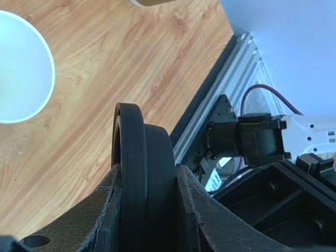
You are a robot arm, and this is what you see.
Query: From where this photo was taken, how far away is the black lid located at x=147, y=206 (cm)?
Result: 12 cm
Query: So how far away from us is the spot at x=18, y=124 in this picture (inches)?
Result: 15 in
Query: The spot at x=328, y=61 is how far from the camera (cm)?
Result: 81 cm
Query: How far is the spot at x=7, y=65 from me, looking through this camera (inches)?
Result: 13 in
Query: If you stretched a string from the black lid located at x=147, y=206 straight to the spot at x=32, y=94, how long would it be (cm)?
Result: 22 cm
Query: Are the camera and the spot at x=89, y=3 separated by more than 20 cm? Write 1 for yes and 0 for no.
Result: 1
